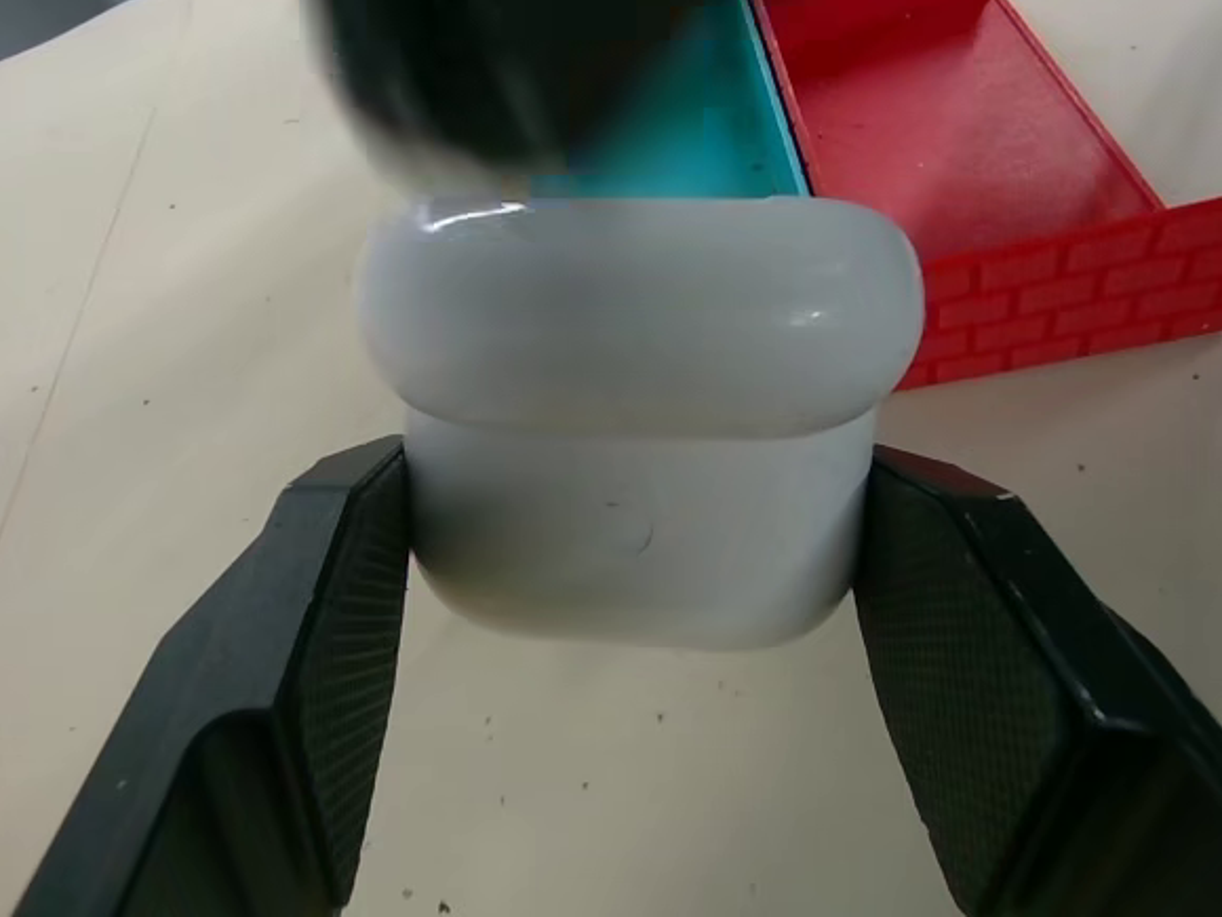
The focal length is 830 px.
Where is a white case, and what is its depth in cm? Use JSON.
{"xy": [635, 424], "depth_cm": 8.0}
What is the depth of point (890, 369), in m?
0.078
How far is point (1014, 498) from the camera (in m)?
0.076
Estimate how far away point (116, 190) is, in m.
0.455
